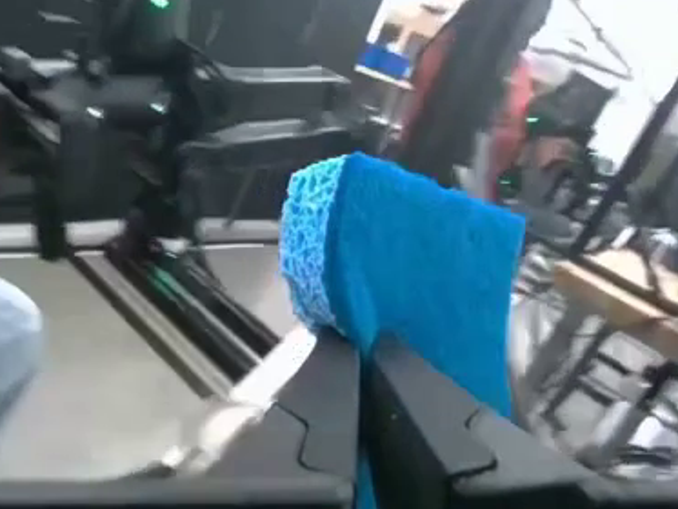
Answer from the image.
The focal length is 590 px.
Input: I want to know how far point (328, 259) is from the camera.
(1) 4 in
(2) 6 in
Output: (1) 4 in
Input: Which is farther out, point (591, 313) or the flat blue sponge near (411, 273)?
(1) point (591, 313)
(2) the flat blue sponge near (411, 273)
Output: (1) point (591, 313)
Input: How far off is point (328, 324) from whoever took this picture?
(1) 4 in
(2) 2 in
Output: (1) 4 in
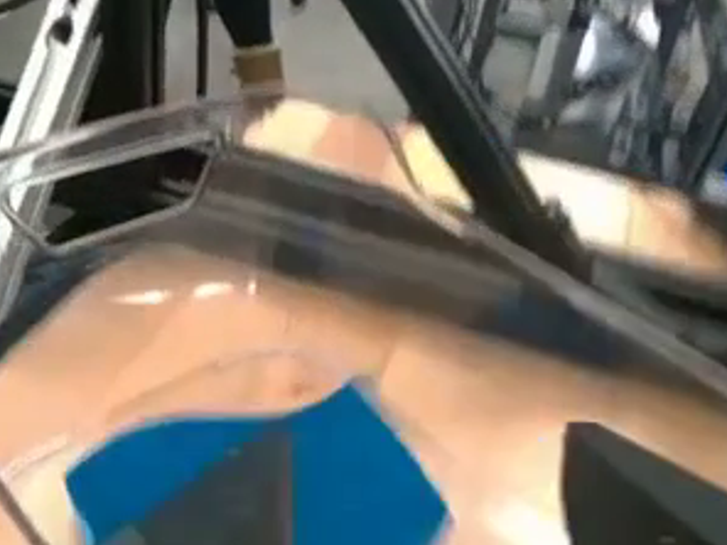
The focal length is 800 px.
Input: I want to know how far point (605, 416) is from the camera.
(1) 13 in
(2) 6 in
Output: (1) 13 in
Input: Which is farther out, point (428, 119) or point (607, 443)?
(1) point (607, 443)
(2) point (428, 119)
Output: (2) point (428, 119)
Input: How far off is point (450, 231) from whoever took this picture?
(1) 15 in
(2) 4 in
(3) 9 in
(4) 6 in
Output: (1) 15 in
